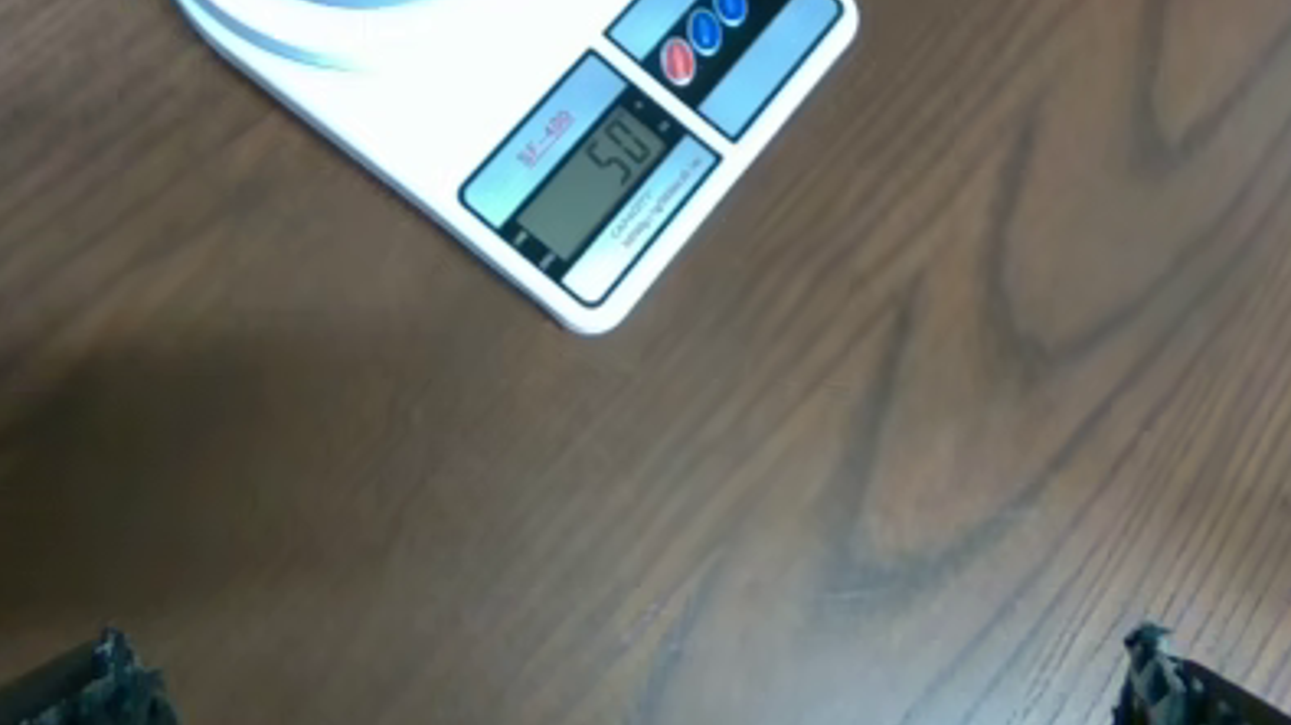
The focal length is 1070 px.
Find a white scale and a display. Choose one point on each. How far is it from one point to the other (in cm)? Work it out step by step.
White scale: at (498, 93), depth ≈ 33.1 cm
Display: at (622, 148), depth ≈ 33.6 cm
Offset in the image plane ≈ 4.2 cm
Depth offset = 33.6 − 33.1 = 0.5 cm
Straight-line distance = √(offset in the image plane² + depth offset²) = √(4.2² + 0.5²) = 4.2 cm
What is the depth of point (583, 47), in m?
0.34
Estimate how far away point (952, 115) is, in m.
0.38
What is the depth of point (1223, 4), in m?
0.40
